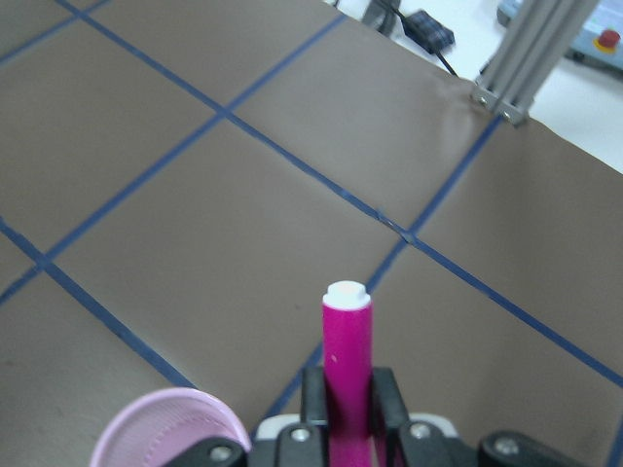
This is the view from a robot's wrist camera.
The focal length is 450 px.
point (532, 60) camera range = 49.1 centimetres
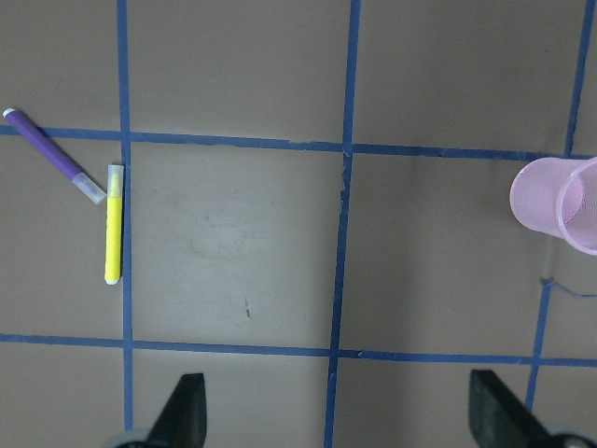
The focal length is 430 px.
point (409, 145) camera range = 47.0 centimetres
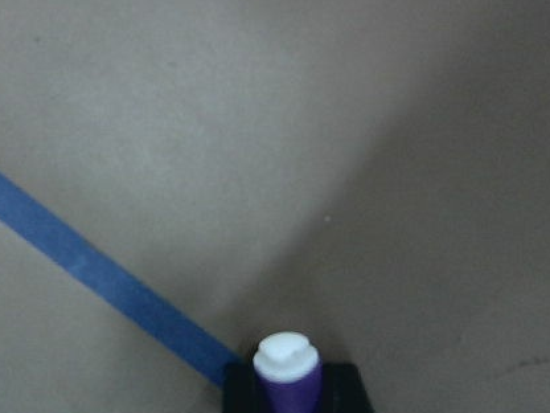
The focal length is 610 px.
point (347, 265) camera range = 14.9 centimetres
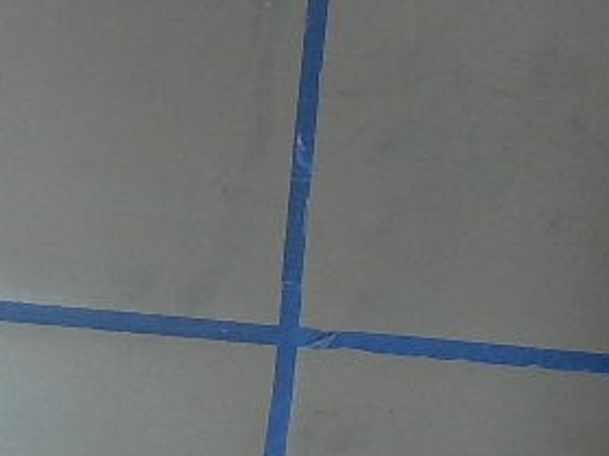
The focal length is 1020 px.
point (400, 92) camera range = 50.5 centimetres
